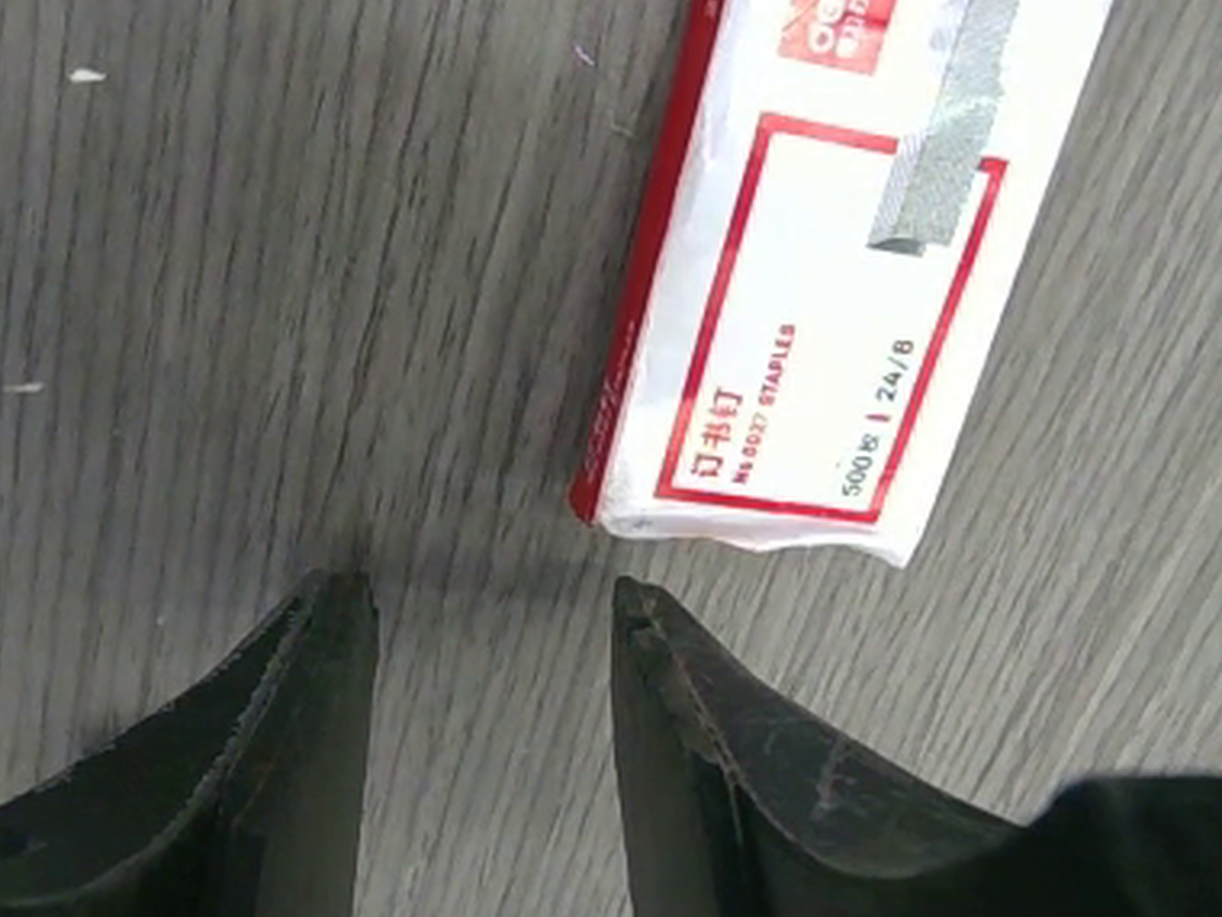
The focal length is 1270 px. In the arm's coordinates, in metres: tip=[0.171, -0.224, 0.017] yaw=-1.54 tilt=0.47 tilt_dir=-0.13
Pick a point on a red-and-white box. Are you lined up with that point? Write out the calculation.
Red-and-white box: at (879, 75)
Where the gripper would land: (482, 581)
Gap right in the picture ≈ 0.037 m
Gap up in the picture ≈ 0.061 m
Picture right, in the arm's axes = (cos(yaw), sin(yaw)) = (cos(-1.54), sin(-1.54)) = (0.031, -1.000)
Picture up, in the arm's axes = (-sin(yaw), cos(yaw)) = (1.000, 0.031)
Move = gap right · picture right + gap up · picture up = 0.037 · (0.031, -1.000) + 0.061 · (1.000, 0.031) = (0.062, -0.035) m
Goal = tip + move = (0.171, -0.224) + (0.062, -0.035) = (0.233, -0.259) m
Distance to move = √(0.062² + (-0.035)²) = 0.071 m
Lined up (within 0.02 m)? 0.071 ≥ 0.02, so no
